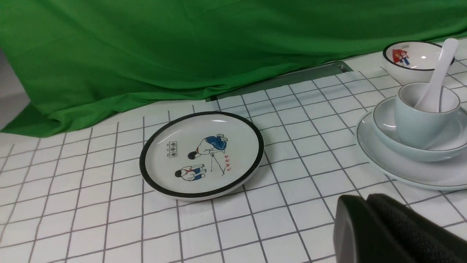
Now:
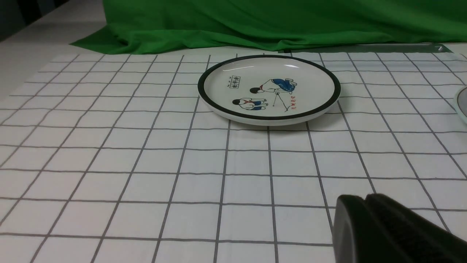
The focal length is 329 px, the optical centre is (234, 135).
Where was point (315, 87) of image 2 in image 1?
[242, 141]
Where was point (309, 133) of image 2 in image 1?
[246, 193]
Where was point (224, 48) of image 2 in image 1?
[155, 105]
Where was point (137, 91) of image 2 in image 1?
[83, 180]
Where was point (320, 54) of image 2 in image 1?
[242, 97]
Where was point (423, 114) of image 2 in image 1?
[333, 149]
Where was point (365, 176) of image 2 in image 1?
[295, 230]
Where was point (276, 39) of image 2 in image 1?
[201, 88]
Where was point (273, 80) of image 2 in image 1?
[206, 139]
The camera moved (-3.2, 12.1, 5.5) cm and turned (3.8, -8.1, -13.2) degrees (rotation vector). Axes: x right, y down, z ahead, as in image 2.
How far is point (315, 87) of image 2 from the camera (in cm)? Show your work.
In image 1: (242, 141)
Lens distortion: small
With the camera's turn undone = (242, 141) rotated by (-3.8, 8.1, 13.2) degrees = (285, 170)
Disparity in y = 170 − 87 = 83 px
Pixels from centre = 170 − 135 = 35 px
Depth = (focal length × move down − pixels from centre × move ahead) ÷ disparity = (329 × 12.1 − 35 × 5.5) ÷ 83 = (3980.9 − 192.5) ÷ 83 = 3788.4 ÷ 83 = 45.6 cm
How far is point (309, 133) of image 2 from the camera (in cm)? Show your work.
In image 1: (246, 193)
Lens distortion: small
With the camera's turn undone = (246, 193) rotated by (-3.8, 8.1, 13.2) degrees = (277, 223)
Disparity in y = 223 − 133 = 90 px
Pixels from centre = 223 − 135 = 88 px
Depth = (focal length × move down − pixels from centre × move ahead) ÷ disparity = (329 × 12.1 − 88 × 5.5) ÷ 90 = (3980.9 − 484) ÷ 90 = 3496.9 ÷ 90 = 38.9 cm
